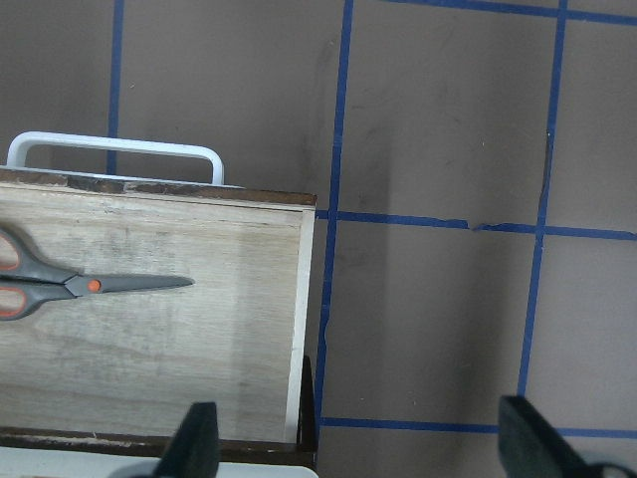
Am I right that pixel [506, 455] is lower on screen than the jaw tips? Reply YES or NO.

YES

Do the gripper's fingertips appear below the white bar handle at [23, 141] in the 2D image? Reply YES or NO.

YES

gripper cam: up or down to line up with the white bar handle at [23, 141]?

up

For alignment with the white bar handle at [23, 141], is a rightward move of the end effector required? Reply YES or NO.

NO

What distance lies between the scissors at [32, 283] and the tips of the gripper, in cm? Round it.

33cm

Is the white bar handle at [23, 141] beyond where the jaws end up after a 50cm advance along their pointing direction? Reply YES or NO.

NO

